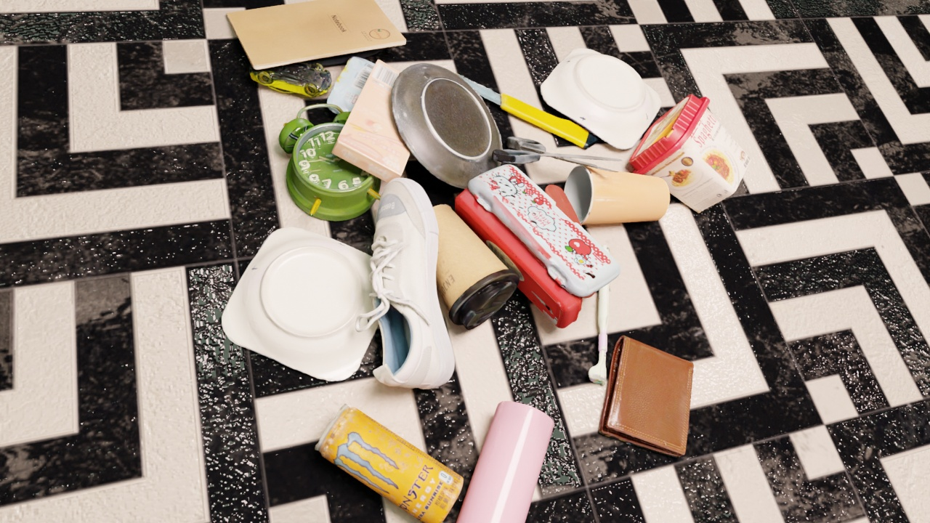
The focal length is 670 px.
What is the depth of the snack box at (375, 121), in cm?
81.4
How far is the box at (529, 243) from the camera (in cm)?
78.7
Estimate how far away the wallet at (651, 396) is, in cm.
78.5
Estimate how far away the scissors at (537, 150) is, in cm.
86.3
